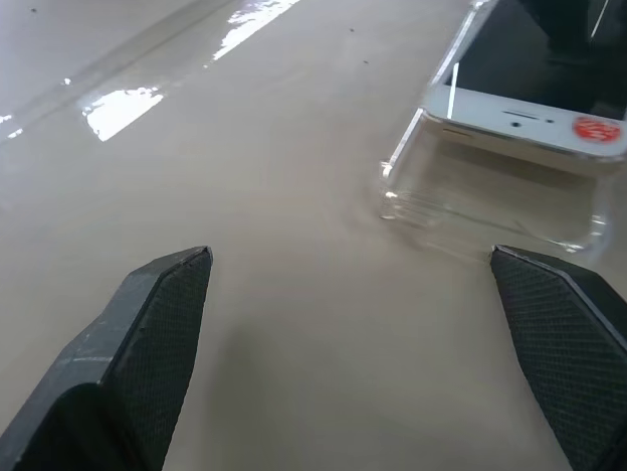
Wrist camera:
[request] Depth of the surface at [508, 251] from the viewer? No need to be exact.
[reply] 9cm
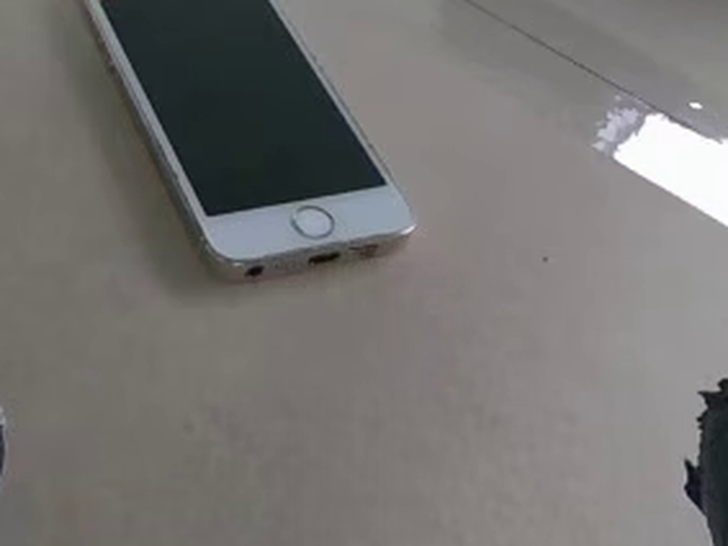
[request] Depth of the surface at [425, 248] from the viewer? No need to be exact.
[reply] 23cm
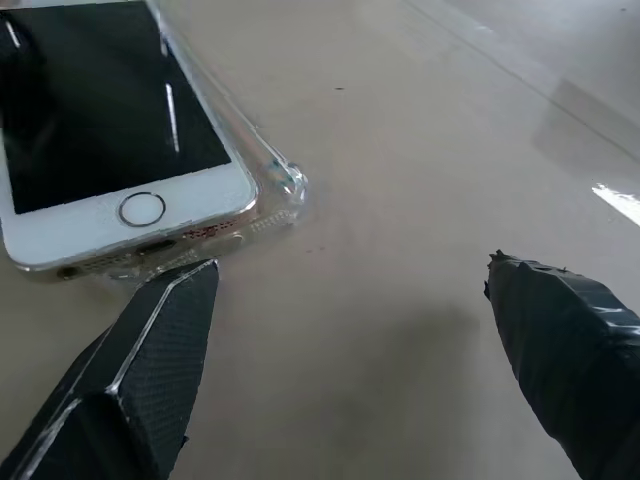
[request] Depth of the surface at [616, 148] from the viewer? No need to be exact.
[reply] 16cm
